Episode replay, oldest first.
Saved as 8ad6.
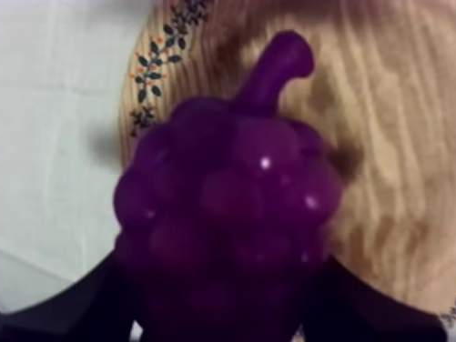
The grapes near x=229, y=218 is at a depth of 8.7 centimeters.
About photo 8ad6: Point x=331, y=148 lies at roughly 20.6 centimeters from the camera.
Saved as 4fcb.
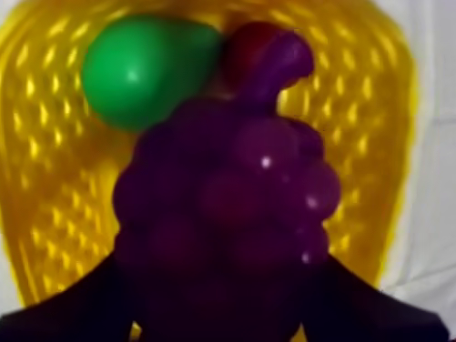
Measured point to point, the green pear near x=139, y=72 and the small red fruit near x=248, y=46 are 6.1 centimeters apart.
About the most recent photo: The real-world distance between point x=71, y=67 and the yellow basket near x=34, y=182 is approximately 6.1 centimeters.
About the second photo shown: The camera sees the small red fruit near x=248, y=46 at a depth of 18.4 centimeters.
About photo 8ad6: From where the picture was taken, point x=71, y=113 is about 23.8 centimeters away.
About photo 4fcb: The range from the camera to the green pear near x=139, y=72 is 16.3 centimeters.
